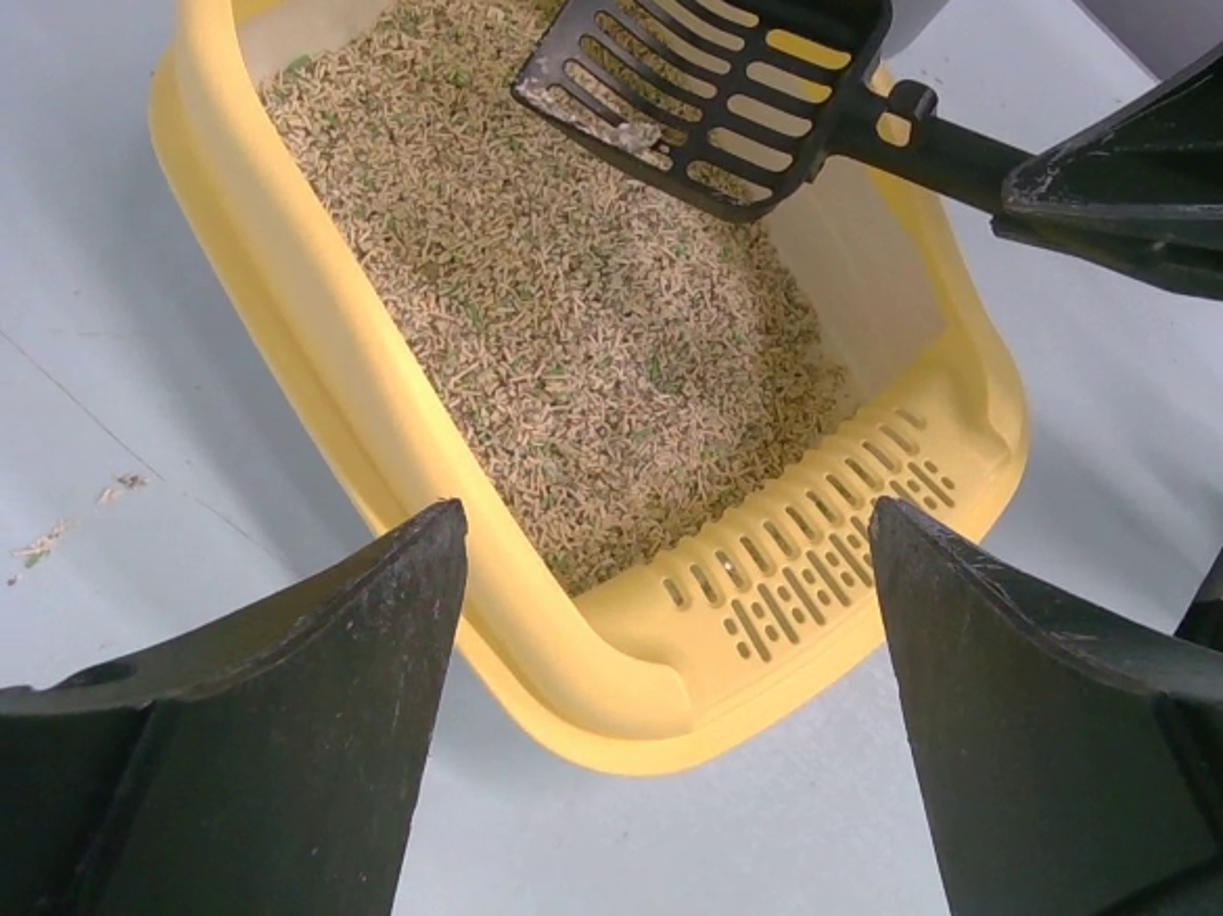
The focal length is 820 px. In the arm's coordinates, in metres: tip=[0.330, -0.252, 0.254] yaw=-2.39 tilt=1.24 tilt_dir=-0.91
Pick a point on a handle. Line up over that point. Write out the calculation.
Handle: pixel (945, 157)
Going straight down, the gripper lands at: (565, 604)
Error right in the picture ≈ 0.109 m
Error up in the picture ≈ 0.138 m
Picture right, in the arm's axes = (cos(yaw), sin(yaw)) = (cos(-2.39), sin(-2.39)) = (-0.731, -0.683)
Picture up, in the arm's axes = (-sin(yaw), cos(yaw)) = (0.683, -0.731)
Move = error right × picture right + error up × picture up = 0.109 × (-0.731, -0.683) + 0.138 × (0.683, -0.731) = (0.015, -0.175) m
Target = tip + move = (0.330, -0.252) + (0.015, -0.175) = (0.345, -0.427) m
Distance to move = √(0.015² + (-0.175)²) = 0.176 m
Lined up already (within 0.02 m)? 0.176 ≥ 0.02, so no
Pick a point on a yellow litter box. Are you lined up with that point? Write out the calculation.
Yellow litter box: pixel (649, 674)
Going straight down, the gripper lands at: (565, 604)
Error right in the picture ≈ 0.030 m
Error up in the picture ≈ -0.022 m
Picture right, in the arm's axes = (cos(yaw), sin(yaw)) = (cos(-2.39), sin(-2.39)) = (-0.731, -0.683)
Picture up, in the arm's axes = (-sin(yaw), cos(yaw)) = (0.683, -0.731)
Move = error right × picture right + error up × picture up = 0.030 × (-0.731, -0.683) + (-0.022) × (0.683, -0.731) = (-0.037, -0.004) m
Target = tip + move = (0.330, -0.252) + (-0.037, -0.004) = (0.293, -0.256) m
Distance to move = √((-0.037)² + (-0.004)²) = 0.037 m
Lined up (within 0.02 m)? 0.037 ≥ 0.02, so no
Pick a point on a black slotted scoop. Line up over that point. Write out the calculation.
Black slotted scoop: pixel (707, 57)
Going straight down, the gripper lands at: (565, 604)
Error right in the picture ≈ 0.037 m
Error up in the picture ≈ 0.189 m
Picture right, in the arm's axes = (cos(yaw), sin(yaw)) = (cos(-2.39), sin(-2.39)) = (-0.731, -0.683)
Picture up, in the arm's axes = (-sin(yaw), cos(yaw)) = (0.683, -0.731)
Move = error right × picture right + error up × picture up = 0.037 × (-0.731, -0.683) + 0.189 × (0.683, -0.731) = (0.102, -0.163) m
Target = tip + move = (0.330, -0.252) + (0.102, -0.163) = (0.432, -0.415) m
Distance to move = √(0.102² + (-0.163)²) = 0.192 m
Lined up already (within 0.02 m)? 0.192 ≥ 0.02, so no
